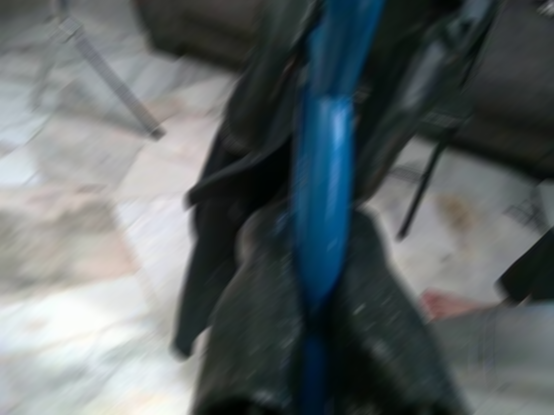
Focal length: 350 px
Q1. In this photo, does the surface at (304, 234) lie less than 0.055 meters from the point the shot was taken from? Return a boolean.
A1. False

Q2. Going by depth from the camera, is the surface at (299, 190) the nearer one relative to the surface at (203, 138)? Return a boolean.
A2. True

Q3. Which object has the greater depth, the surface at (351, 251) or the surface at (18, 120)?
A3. The surface at (18, 120)

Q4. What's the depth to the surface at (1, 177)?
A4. 0.922 meters

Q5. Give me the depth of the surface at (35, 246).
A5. 0.819 meters

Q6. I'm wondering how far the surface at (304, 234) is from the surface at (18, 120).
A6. 1.300 meters

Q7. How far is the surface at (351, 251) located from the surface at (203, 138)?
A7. 1.110 meters

